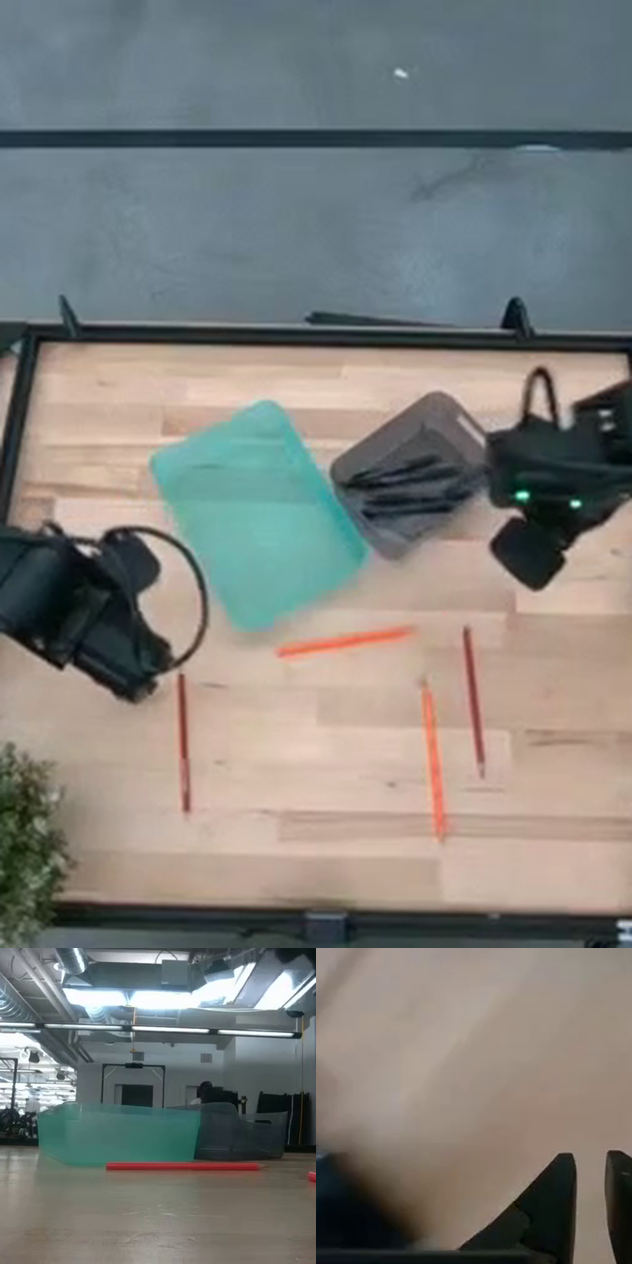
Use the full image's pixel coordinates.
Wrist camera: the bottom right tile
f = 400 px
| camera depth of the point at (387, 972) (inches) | 12 |
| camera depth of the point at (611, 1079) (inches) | 10 |
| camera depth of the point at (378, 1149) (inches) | 13 |
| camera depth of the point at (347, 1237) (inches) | 12 |
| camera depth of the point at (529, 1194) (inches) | 3 |
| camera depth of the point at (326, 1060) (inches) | 13 |
